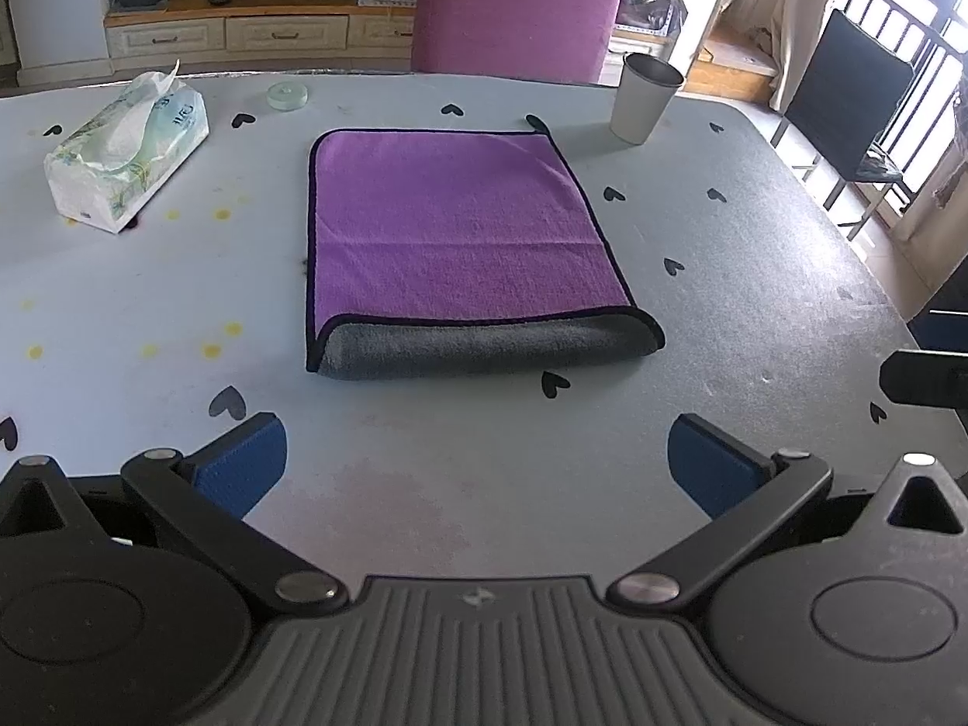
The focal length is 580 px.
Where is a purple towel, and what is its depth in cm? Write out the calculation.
Location: (455, 231)
Edge pixels: (307, 254), (607, 241)
Size in the image = √((607 - 307)² + (254 - 241)²) = 300 px
Physical size ≈ 30.0 cm
Distance = focal length × physical size / size in the image = 580 × 30.0 / 300 = 58.0 cm
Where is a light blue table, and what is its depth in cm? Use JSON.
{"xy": [91, 307], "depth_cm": 42.0}
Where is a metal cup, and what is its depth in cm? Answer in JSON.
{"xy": [642, 98], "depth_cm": 68.6}
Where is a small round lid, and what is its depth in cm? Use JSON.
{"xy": [286, 95], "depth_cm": 65.1}
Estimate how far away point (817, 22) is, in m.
2.446
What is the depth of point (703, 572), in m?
0.064
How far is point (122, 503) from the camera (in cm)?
8.3
